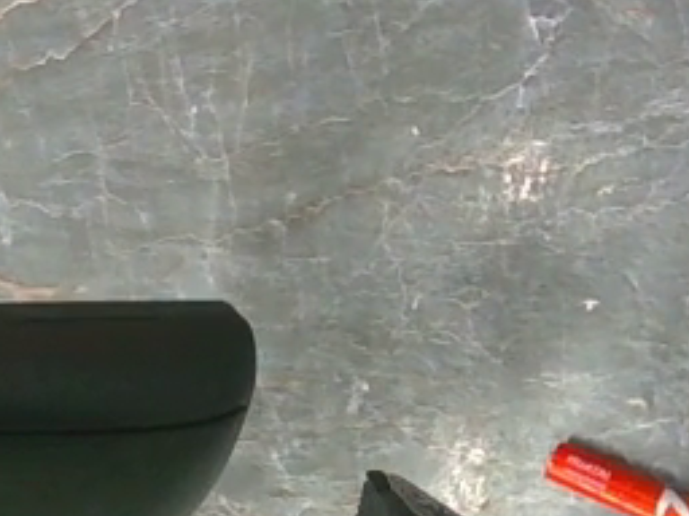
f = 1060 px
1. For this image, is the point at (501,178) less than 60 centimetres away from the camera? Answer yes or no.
Yes.
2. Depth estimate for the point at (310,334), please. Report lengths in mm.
304 millimetres.
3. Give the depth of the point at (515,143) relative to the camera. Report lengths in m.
0.278 metres.
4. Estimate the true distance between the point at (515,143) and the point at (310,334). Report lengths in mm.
76 millimetres.
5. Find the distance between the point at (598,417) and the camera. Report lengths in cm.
27.2 centimetres.
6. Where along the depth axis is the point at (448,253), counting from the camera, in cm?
28.6 centimetres.
